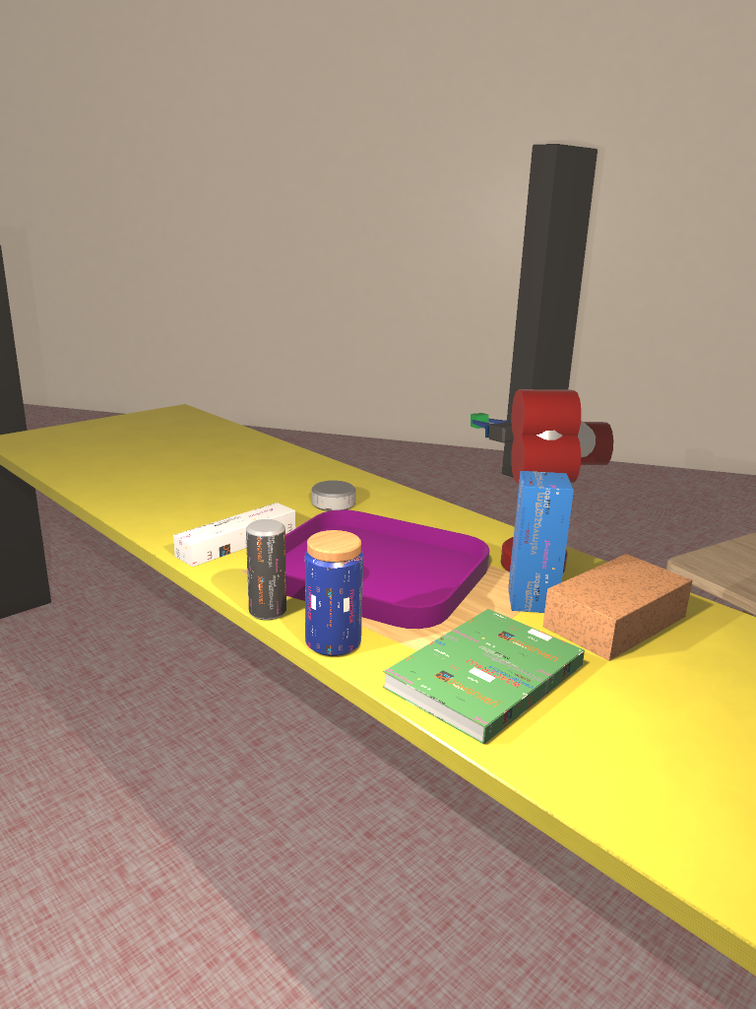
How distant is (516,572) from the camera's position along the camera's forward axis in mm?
1098

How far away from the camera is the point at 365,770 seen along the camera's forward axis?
1869 millimetres

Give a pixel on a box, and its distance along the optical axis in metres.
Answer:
(616,605), 1.019 metres

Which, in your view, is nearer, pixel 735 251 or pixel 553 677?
pixel 553 677

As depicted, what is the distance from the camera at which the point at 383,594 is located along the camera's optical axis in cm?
114.9

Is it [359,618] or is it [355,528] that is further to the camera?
[355,528]

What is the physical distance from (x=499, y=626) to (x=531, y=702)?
147mm

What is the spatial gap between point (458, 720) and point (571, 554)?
53.2 centimetres

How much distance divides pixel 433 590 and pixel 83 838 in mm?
1039

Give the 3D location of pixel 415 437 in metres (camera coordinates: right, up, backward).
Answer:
(0.218, 0.388, -4.430)

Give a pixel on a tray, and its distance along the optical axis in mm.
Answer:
(398, 566), 1240 mm

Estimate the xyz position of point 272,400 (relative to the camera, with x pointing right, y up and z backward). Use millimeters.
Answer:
(-626, 614, -4559)

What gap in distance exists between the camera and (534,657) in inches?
37.94

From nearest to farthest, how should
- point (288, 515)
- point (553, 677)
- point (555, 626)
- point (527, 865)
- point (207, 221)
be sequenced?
point (553, 677) → point (555, 626) → point (288, 515) → point (527, 865) → point (207, 221)

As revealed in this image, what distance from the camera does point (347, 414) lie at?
14.693 ft

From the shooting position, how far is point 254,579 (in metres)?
1.05

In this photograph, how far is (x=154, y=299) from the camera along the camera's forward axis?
4509mm

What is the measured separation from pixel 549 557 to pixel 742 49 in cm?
344.6

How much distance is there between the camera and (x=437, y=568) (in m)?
1.24
